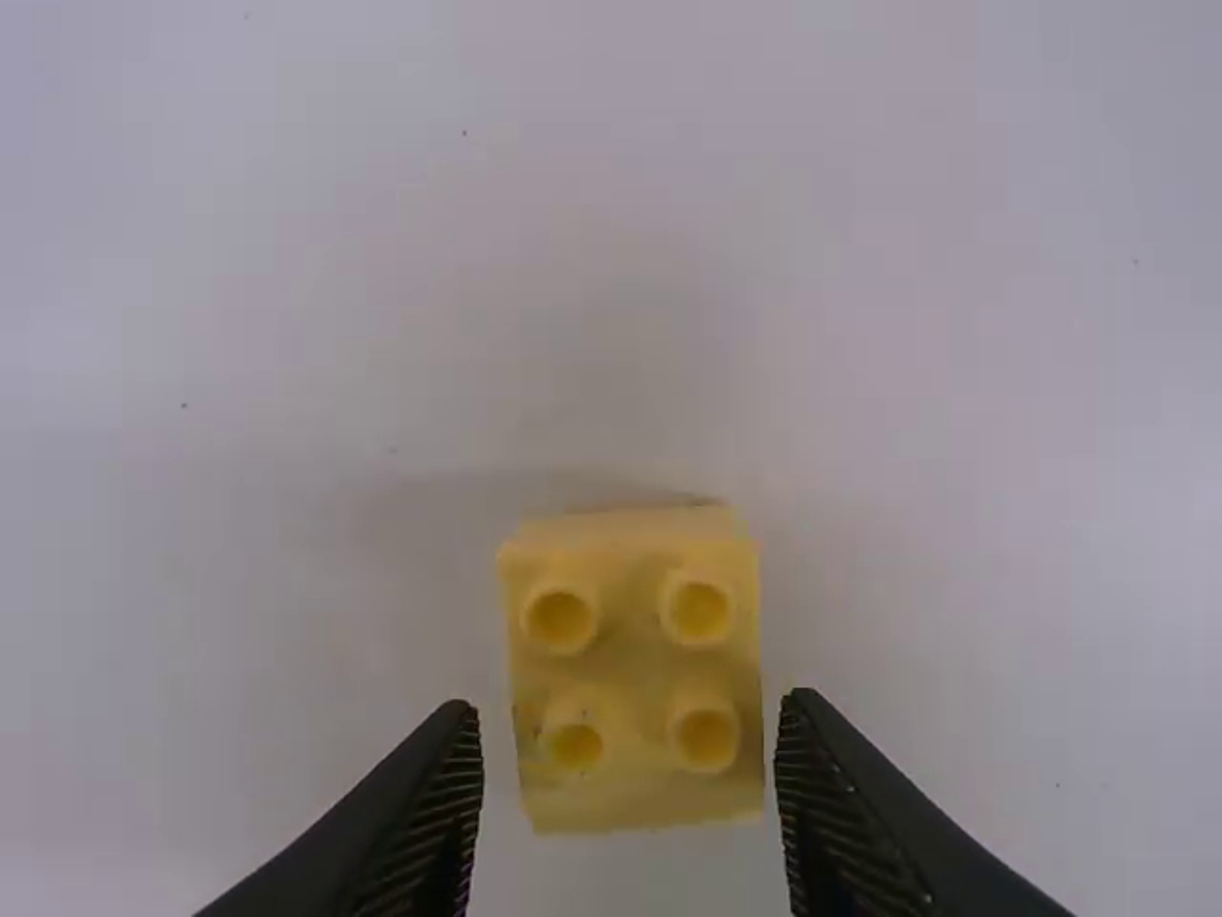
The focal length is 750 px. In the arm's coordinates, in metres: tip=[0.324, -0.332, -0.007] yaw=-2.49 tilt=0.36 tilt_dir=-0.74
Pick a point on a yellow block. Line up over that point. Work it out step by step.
Yellow block: at (634, 669)
Spot straight below the gripper: (631, 736)
Offset right in the image ≈ 0.001 m
Offset up in the image ≈ 0.012 m
Image right, in the arm's axes = (cos(yaw), sin(yaw)) = (cos(-2.49), sin(-2.49)) = (-0.795, -0.606)
Image up, in the arm's axes = (-sin(yaw), cos(yaw)) = (0.606, -0.795)
Move = offset right × image right + offset up × image up = 0.001 × (-0.795, -0.606) + 0.012 × (0.606, -0.795) = (0.006, -0.010) m
Target = tip + move = (0.324, -0.332) + (0.006, -0.010) = (0.330, -0.342) m
Length of the move = √(0.006² + (-0.010)²) = 0.012 m
Lined up before moving (within 0.02 m)? 0.012 < 0.02, so yes
